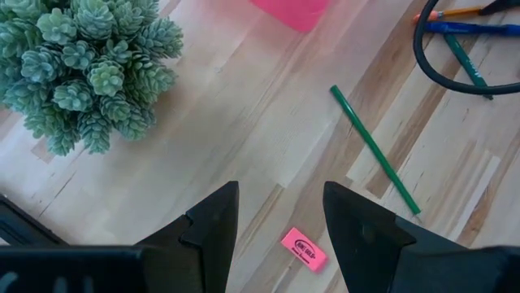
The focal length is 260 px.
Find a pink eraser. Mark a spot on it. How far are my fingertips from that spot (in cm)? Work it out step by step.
Where the fingertips would meet: pixel (286, 194), depth ~ 11.0 cm
Pink eraser: pixel (303, 249), depth ~ 26.6 cm
Ahead = object depth - fingertip depth = 26.6 - 11.0 = 15.6 cm
Right of the fingertips ~ 3.2 cm
Down from the fingertips ~ 8.3 cm
Straight-line distance = sqrt(ahead**2 + right**2 + down**2) = sqrt(15.6**2 + 3.2**2 + 8.3**2) = 18.0 cm
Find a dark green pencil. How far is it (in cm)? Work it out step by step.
Location: (374, 150)
Opposite edges: (332, 86), (418, 214)
Size in the image = sqrt((418 - 332)**2 + (214 - 86)**2) = 154 px
Real size ~ 16.3 cm
Depth = focal length * real size / size in the image = 260 * 16.3 / 154 = 27.5 cm
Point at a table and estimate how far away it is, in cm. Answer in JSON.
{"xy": [455, 77], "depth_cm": 29.7}
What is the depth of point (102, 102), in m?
0.180
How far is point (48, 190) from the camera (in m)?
0.273
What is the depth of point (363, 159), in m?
0.283
